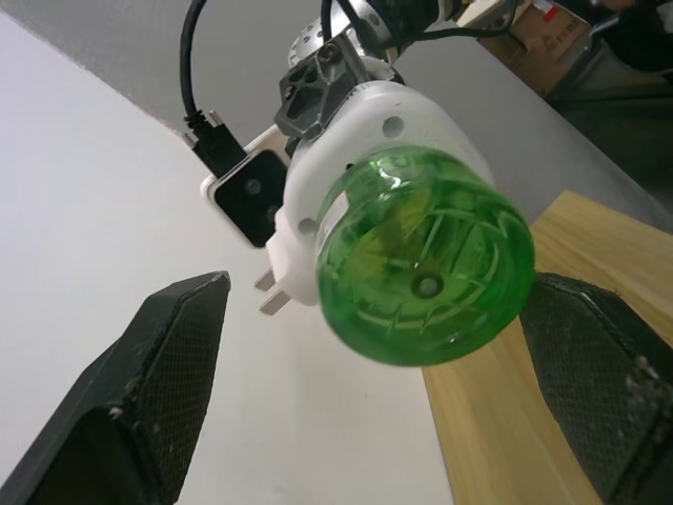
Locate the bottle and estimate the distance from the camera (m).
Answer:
[422, 264], 0.085 m

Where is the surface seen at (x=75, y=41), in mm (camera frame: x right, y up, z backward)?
(-416, 334, -664)

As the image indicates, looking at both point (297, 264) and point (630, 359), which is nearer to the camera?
point (630, 359)

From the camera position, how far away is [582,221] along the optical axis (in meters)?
0.475

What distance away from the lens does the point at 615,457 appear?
6.6cm

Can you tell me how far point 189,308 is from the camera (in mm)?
76

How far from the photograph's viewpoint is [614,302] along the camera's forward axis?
73 millimetres

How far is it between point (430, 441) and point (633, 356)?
0.419 meters

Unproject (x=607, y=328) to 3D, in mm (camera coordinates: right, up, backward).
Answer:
(46, -14, -68)

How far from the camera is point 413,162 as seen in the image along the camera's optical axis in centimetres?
9.5

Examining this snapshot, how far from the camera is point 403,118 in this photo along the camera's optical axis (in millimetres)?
115

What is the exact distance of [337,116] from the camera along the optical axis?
0.128m

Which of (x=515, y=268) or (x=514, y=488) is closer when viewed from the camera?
(x=515, y=268)

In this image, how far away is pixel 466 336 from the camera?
90 millimetres

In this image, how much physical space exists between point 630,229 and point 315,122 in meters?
0.402
